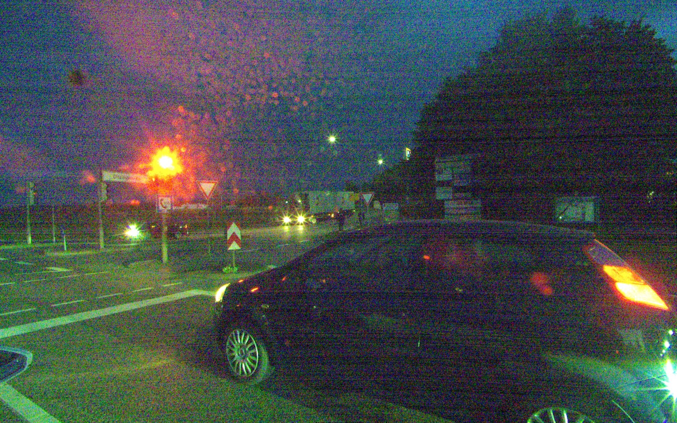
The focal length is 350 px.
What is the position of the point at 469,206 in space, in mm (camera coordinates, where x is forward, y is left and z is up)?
(24481, -9207, 801)

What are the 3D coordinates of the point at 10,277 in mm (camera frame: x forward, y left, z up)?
(9094, 8627, -1518)

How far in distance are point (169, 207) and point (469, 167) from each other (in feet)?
64.8

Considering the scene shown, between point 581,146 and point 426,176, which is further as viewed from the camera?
point 426,176

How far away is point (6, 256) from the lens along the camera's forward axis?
48.2 feet

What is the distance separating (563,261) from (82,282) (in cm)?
1003

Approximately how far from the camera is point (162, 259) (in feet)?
40.3

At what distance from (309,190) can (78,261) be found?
31.6 meters

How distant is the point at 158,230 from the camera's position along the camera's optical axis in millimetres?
24450

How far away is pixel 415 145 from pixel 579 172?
10914 mm

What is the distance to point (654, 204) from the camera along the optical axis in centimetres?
2973

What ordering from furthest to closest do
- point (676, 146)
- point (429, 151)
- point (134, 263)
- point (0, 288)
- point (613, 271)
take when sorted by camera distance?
point (429, 151)
point (676, 146)
point (134, 263)
point (0, 288)
point (613, 271)

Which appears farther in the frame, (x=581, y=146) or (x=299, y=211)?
(x=299, y=211)

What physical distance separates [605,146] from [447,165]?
34.3 feet

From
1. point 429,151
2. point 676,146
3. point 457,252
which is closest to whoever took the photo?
point 457,252

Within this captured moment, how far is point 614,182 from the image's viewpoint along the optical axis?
18299 mm

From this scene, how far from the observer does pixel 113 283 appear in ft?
27.6

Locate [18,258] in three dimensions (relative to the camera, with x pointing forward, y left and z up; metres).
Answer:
(13.66, 12.62, -1.55)

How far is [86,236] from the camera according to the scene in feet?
92.6

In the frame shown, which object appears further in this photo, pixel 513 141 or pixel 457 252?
pixel 513 141

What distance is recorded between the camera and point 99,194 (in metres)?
17.0

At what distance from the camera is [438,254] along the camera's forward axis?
231cm

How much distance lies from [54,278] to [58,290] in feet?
7.45
